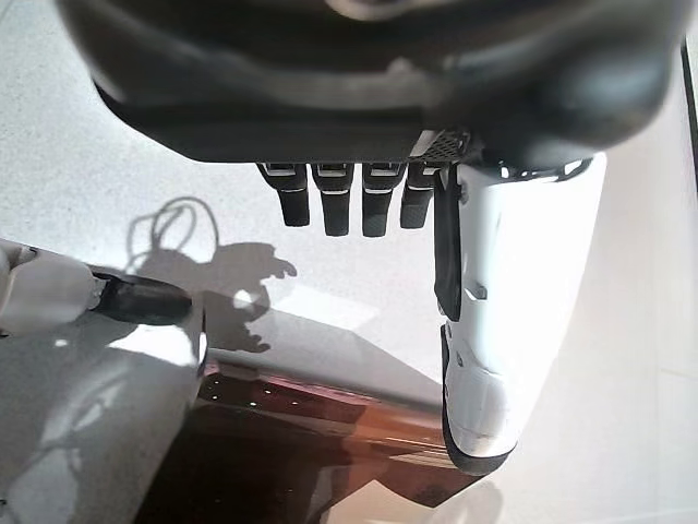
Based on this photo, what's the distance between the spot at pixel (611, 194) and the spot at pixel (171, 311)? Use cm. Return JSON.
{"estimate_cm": 133.0}
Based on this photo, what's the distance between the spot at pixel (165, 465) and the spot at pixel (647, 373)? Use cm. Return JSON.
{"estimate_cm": 139.9}
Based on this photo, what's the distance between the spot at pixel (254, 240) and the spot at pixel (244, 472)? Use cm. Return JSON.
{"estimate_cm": 41.4}
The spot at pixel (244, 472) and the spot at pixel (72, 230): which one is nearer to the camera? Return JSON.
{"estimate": "spot at pixel (244, 472)"}
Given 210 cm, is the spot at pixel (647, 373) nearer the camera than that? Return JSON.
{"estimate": true}
